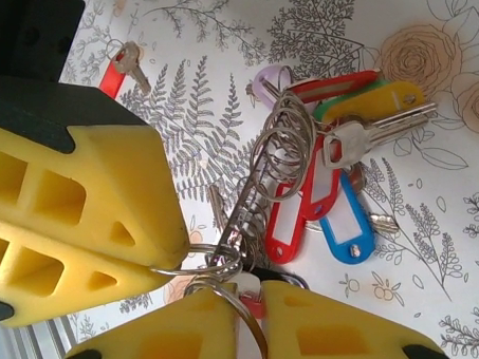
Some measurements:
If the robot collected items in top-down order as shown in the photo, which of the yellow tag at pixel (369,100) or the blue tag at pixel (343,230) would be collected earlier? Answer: the yellow tag
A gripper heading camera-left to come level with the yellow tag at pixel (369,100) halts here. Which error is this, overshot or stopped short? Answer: overshot
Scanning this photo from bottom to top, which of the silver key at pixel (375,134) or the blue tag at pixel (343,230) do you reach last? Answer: the silver key
